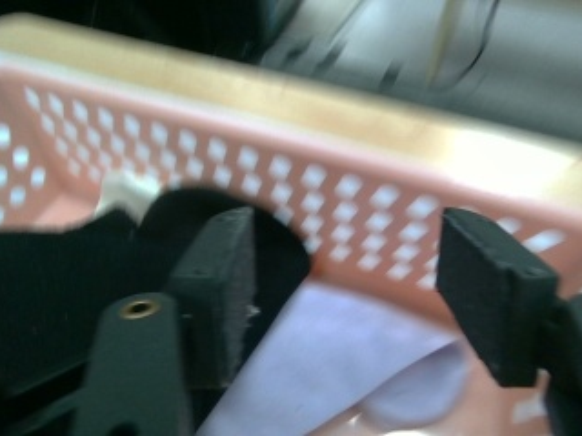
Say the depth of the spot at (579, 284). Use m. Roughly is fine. 0.14 meters.
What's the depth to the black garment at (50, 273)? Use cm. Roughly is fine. 17 centimeters.
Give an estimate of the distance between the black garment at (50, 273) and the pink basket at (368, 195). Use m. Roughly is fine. 0.14 meters.
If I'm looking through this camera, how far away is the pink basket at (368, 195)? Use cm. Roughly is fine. 16 centimeters.
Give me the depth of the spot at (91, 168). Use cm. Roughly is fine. 23 centimeters.
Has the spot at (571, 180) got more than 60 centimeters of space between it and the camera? No.
